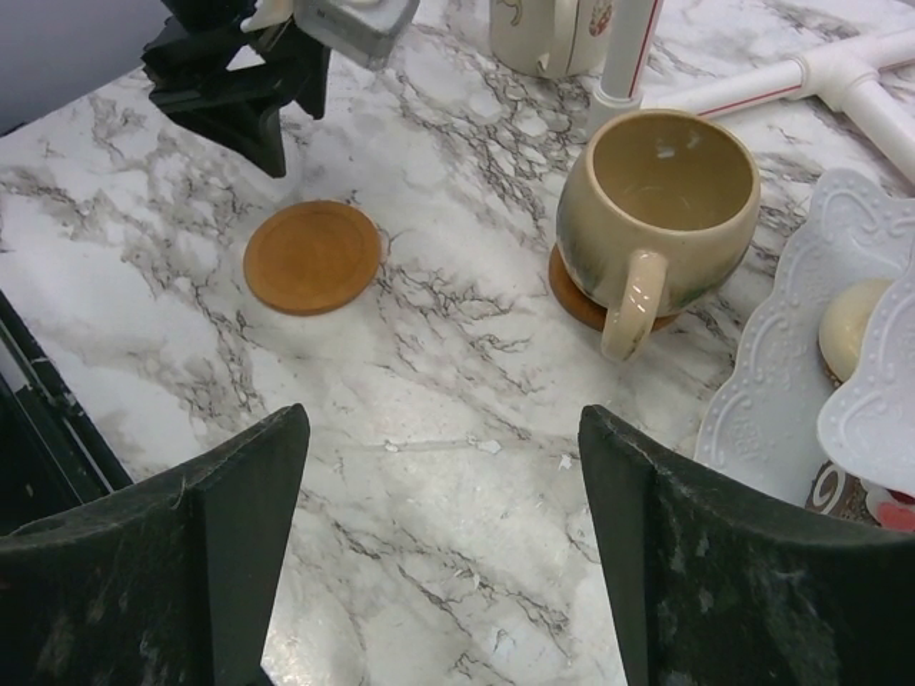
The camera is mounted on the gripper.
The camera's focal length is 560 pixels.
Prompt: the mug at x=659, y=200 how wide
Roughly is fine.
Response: approximately 11cm

